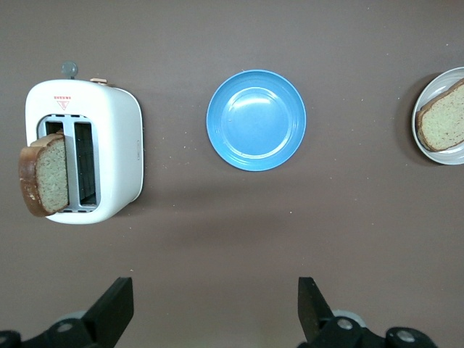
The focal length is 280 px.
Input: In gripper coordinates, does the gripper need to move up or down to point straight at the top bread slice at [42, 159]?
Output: Up.
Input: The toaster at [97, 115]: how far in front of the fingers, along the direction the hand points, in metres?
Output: Approx. 0.261 metres.
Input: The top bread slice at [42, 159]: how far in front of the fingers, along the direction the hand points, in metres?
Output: Approx. 0.206 metres.
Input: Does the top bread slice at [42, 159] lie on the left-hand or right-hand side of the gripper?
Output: Left.
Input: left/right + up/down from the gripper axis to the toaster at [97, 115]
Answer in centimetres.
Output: 19.3 centimetres to the left; 13.1 centimetres up.
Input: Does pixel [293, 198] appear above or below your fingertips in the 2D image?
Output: Above.
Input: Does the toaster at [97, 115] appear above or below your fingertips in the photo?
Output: Above.
